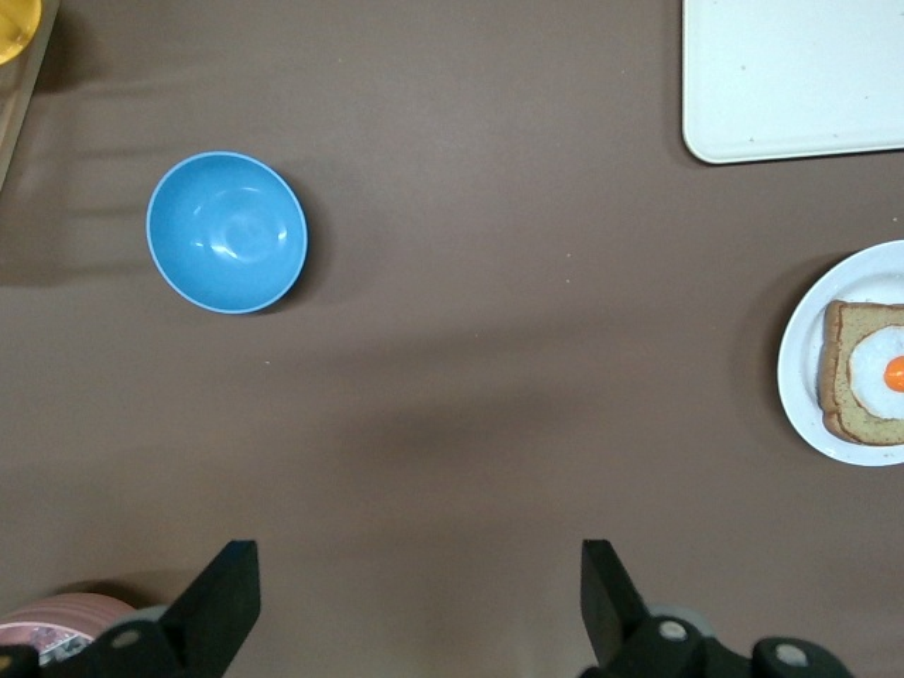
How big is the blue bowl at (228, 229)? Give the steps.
Physical size ≈ 13.8 cm
Edge pixels: (227, 151), (227, 312)
Size in pixels = 312 − 151 = 161 px
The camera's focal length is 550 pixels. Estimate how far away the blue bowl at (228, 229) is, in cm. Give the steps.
Depth = focal length × physical size ÷ size in pixels = 550 × 13.8 ÷ 161 = 47.1 cm
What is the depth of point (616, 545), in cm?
58.3
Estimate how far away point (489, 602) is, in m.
0.594
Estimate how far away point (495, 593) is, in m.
0.592
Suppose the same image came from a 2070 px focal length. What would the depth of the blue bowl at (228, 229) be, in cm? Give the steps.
Depth = focal length × physical size ÷ size in pixels = 2070 × 13.8 ÷ 161 = 177.4 cm
